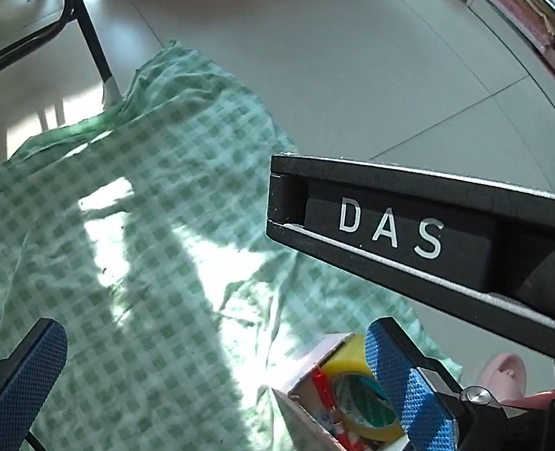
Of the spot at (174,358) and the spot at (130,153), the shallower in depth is the spot at (174,358).
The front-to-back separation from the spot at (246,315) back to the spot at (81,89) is 2.7 inches.
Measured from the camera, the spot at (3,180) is 15.4 inches away.
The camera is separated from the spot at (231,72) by 21.3 inches.
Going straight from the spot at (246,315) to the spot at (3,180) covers 15.1 inches.
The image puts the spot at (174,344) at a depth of 15.5 inches.
